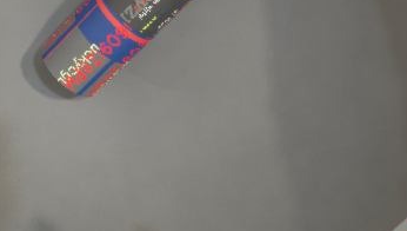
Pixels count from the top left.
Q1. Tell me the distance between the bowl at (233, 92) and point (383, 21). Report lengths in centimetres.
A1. I'd say 5.0 centimetres.

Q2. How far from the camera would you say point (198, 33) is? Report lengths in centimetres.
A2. About 20.3 centimetres.

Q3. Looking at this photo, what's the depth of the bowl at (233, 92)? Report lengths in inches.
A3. The bowl at (233, 92) sits about 8.2 inches away.

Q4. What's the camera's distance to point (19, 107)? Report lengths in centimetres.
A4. Roughly 20.6 centimetres.

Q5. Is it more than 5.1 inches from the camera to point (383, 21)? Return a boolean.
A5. true

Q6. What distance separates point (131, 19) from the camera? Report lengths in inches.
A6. Estimated at 7.2 inches.

